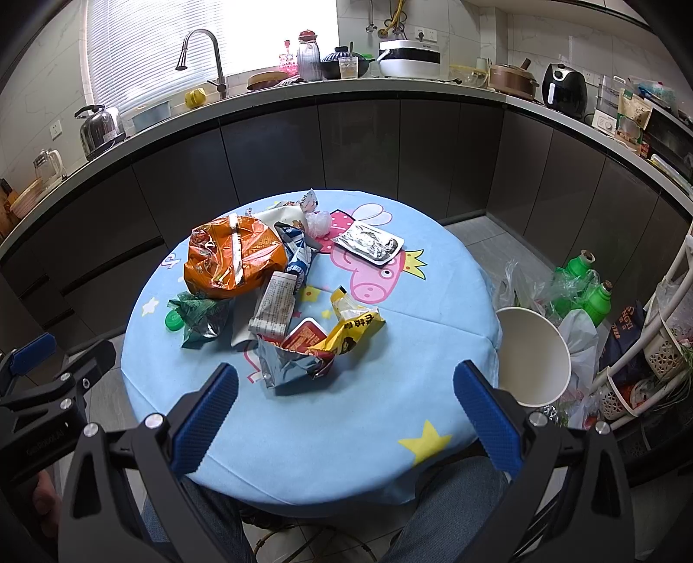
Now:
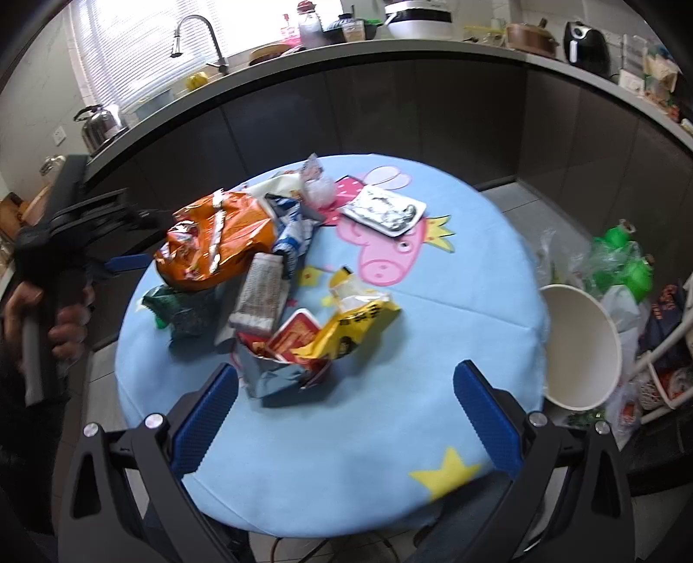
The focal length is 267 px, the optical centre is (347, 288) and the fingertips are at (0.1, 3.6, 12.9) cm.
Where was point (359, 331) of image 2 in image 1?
[358, 333]
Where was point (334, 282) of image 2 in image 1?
[333, 298]
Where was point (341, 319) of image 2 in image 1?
[345, 323]
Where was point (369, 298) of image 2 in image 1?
[361, 311]
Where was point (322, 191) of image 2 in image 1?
[319, 223]
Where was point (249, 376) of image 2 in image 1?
[270, 368]
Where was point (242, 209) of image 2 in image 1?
[256, 233]
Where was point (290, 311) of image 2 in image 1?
[297, 320]
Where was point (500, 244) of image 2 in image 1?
[462, 273]
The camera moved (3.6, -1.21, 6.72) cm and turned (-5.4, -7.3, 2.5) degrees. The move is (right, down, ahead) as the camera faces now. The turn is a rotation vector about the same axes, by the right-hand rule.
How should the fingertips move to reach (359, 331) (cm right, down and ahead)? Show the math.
Same point in image 1: (358, 333)
Lens distortion: small
Without the rotation = (358, 333) rotated by (5.4, 7.3, -2.5) degrees = (394, 307)
Disparity in x = 394 - 359 = 35 px
Pixels from centre = 394 - 347 = 47 px
Depth = (focal length * move right - pixels from centre * move ahead) / disparity = (267 * 3.6 - 47 * 6.72) / 35 = (961.2 - 315.84) / 35 = 645.36 / 35 = 18.4 cm
Right of the camera = (x - centre x) * depth / focal length = (359 - 347) * 18.4 / 267 = 0.8 cm
Down from the camera = (y - centre y) * depth / focal length = (331 - 288) * 18.4 / 267 = 3.0 cm
Offset = (right, down, depth) - fingertips = (0.8, 3.0, 18.4) - (0.1, 3.6, 12.9) = (0.7, -0.6, 5.5) cm
Between the fingers? no
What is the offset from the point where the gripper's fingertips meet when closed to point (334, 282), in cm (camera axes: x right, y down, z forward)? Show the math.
Same point in image 1: (333, 298)
Lens distortion: small
Without the rotation = (333, 298) rotated by (5.4, 7.3, -2.5) degrees = (367, 273)
Disparity in x = 367 - 334 = 33 px
Pixels from centre = 367 - 347 = 20 px
Depth = (focal length * move right - pixels from centre * move ahead) / disparity = (267 * 3.6 - 20 * 6.72) / 33 = (961.2 - 134.4) / 33 = 826.8 / 33 = 25.1 cm
Right of the camera = (x - centre x) * depth / focal length = (334 - 347) * 25.1 / 267 = -1.2 cm
Down from the camera = (y - centre y) * depth / focal length = (282 - 288) * 25.1 / 267 = -0.6 cm
Offset = (right, down, depth) - fingertips = (-1.2, -0.6, 25.1) - (0.1, 3.6, 12.9) = (-1.3, -4.2, 12.2) cm
Between the fingers? no
